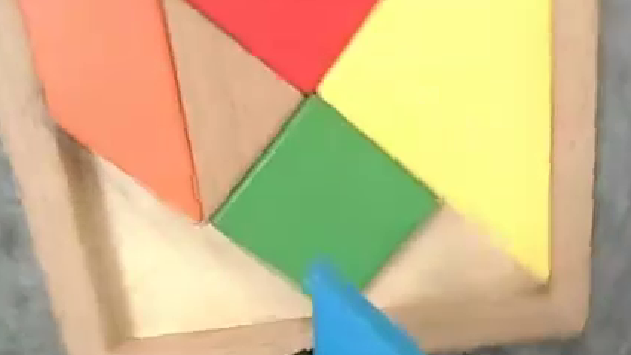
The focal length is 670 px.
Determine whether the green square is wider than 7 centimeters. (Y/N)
N
